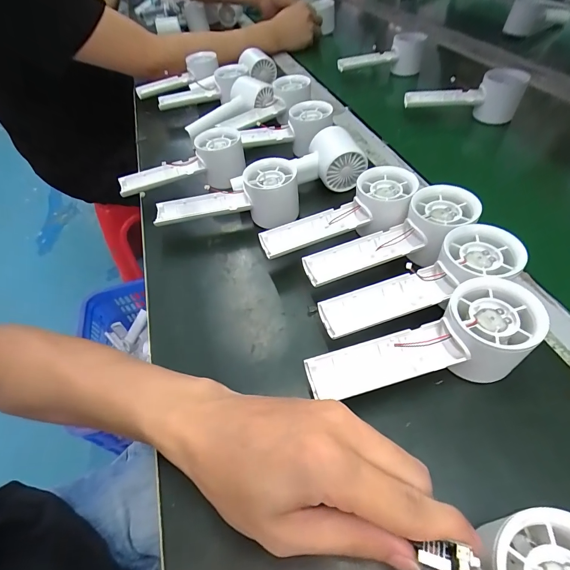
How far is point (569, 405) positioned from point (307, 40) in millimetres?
867

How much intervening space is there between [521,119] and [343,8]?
0.813 meters

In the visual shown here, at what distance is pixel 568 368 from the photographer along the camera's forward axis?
0.254 meters

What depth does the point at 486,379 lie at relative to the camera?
0.245m

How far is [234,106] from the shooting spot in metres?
0.513

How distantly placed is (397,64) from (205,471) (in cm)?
70.8

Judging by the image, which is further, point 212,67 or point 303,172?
point 212,67

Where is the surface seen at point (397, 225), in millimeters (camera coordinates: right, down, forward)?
(105, -56, 318)

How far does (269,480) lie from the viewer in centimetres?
14.3

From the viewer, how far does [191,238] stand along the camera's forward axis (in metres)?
0.410

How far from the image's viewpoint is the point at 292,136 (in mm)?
441

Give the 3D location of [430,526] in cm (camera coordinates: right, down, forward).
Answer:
(6.0, 9.9, 13.8)

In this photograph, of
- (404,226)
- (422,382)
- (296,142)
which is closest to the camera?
(422,382)

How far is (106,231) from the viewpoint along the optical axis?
106.9 centimetres

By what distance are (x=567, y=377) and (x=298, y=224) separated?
250 millimetres

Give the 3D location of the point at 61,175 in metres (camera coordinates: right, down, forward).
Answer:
(-0.554, -0.273, 0.838)

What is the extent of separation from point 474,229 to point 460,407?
0.140m

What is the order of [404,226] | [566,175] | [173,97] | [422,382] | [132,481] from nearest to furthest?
1. [422,382]
2. [404,226]
3. [132,481]
4. [173,97]
5. [566,175]

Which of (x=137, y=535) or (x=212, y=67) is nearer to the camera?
(x=137, y=535)

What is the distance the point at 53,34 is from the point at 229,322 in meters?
0.695

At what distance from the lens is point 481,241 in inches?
10.73

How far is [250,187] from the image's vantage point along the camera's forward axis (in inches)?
13.46

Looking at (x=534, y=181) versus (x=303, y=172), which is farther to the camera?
(x=534, y=181)
